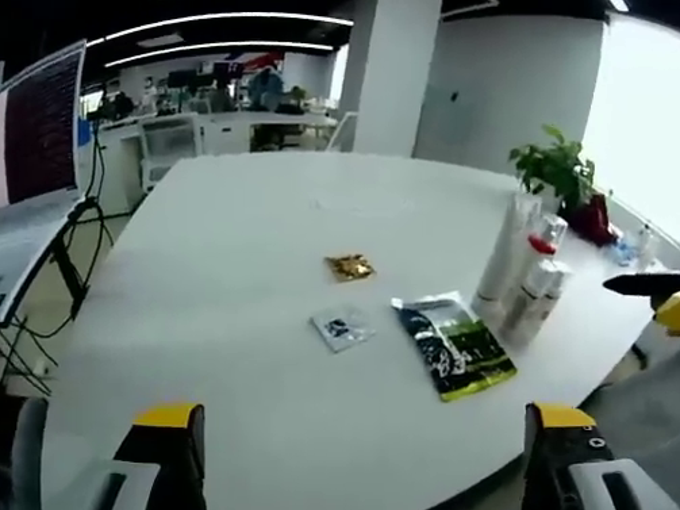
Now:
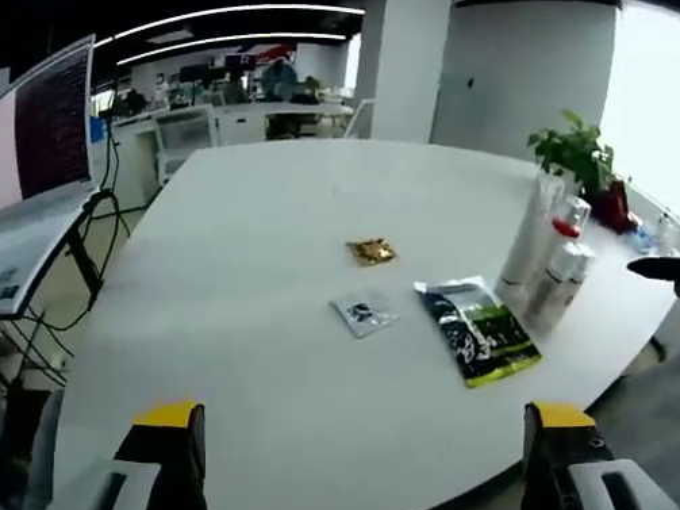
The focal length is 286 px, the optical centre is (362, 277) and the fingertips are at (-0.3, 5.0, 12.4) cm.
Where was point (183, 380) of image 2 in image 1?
[167, 389]
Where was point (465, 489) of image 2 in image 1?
[444, 498]
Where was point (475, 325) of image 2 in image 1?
[450, 340]
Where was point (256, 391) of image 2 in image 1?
[238, 402]
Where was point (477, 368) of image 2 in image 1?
[452, 383]
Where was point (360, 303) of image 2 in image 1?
[337, 318]
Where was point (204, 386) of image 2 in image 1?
[190, 395]
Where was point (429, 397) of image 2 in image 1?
[404, 411]
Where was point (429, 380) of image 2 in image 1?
[404, 395]
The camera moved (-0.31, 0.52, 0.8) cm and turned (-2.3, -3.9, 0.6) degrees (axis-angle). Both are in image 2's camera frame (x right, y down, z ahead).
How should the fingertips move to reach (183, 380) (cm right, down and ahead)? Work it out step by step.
Same point in image 1: (167, 389)
Lens distortion: too large to triangulate
Depth by eye ≈ 22.8 cm
Right of the camera ≈ -17.7 cm
Down from the camera ≈ 10.2 cm
From the fingertips = (right, down, depth) - fingertips = (-17.7, 10.2, 22.8) - (-0.3, 5.0, 12.4) = (-17.4, 5.2, 10.4) cm
Would the fingertips close on that exact spot? no
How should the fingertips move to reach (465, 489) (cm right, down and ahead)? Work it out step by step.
Same point in image 1: (444, 498)
Lens distortion: too large to triangulate
Depth by eye ≈ 17.7 cm
Right of the camera ≈ 8.6 cm
Down from the camera ≈ 17.5 cm
From the fingertips = (right, down, depth) - fingertips = (8.6, 17.5, 17.7) - (-0.3, 5.0, 12.4) = (8.9, 12.5, 5.3) cm
Would the fingertips close on that exact spot? no
